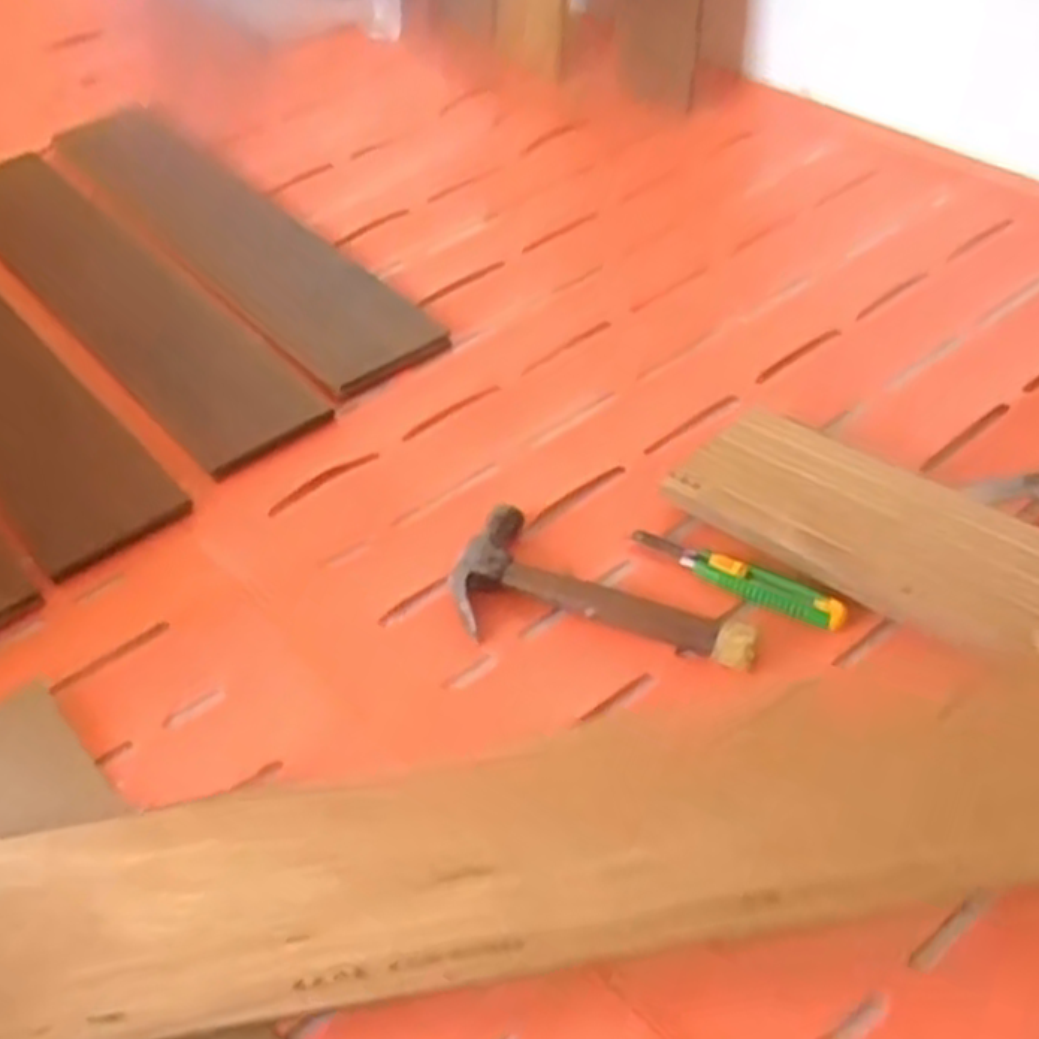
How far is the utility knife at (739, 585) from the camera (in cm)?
99.8
